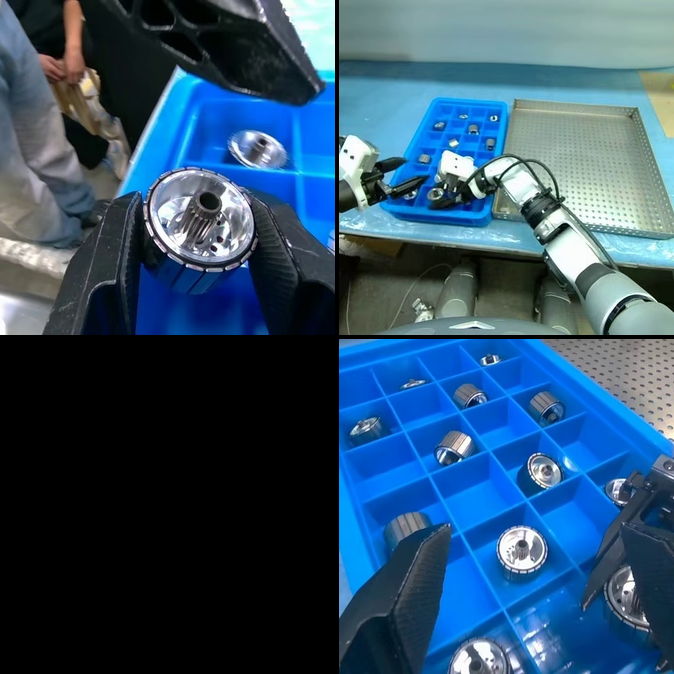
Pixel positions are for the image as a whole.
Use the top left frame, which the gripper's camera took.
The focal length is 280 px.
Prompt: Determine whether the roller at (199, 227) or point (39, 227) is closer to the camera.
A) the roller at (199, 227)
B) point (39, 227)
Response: A

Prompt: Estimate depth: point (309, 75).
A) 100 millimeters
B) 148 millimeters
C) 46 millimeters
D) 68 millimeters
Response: D

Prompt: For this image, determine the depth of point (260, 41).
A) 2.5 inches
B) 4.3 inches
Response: A

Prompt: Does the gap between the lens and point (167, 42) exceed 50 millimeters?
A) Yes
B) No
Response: A

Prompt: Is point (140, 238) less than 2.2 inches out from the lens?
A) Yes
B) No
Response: B

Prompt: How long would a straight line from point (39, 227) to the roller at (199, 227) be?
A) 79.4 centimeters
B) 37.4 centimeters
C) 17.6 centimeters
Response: A

